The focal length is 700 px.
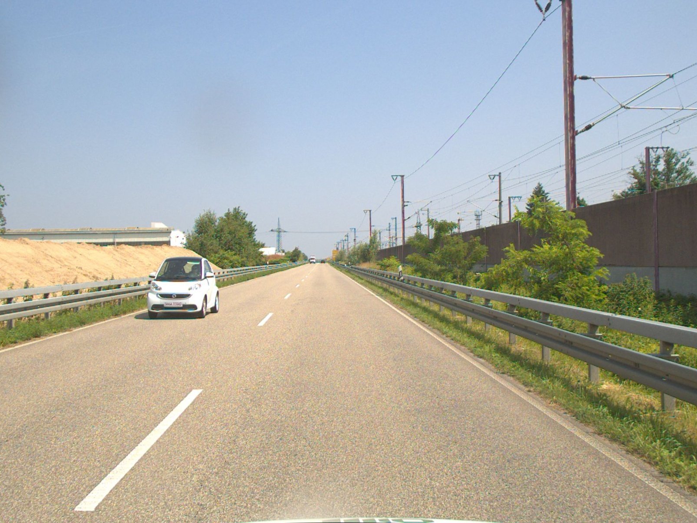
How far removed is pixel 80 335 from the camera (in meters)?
14.3

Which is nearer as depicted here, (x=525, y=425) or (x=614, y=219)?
(x=525, y=425)

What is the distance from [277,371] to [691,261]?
14660mm

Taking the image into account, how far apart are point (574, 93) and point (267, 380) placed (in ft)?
78.3

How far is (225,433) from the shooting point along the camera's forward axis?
619 centimetres

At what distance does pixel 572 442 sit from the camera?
6.12m

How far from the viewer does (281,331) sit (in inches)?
588

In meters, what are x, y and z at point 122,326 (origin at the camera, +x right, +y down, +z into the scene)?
(-5.20, 1.43, 16.12)

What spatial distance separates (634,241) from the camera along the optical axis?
23.3 m

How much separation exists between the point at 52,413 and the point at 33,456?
167cm

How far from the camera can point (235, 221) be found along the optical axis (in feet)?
258

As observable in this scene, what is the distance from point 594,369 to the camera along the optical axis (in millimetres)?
9216

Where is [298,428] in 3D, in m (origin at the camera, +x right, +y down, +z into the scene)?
(-0.46, 1.46, 6.49)

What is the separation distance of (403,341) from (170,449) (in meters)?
8.20

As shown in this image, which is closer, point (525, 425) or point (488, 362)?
point (525, 425)

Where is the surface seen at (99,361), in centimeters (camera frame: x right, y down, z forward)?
(-373, 143, 1049)

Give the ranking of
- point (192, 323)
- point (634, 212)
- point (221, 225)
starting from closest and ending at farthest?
point (192, 323) → point (634, 212) → point (221, 225)

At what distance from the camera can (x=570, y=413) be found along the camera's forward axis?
726cm

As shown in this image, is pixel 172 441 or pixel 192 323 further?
pixel 192 323

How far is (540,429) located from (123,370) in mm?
5862

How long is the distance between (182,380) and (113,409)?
167 cm

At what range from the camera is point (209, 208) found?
7672 centimetres

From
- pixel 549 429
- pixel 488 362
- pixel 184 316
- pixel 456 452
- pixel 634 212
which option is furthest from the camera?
pixel 634 212
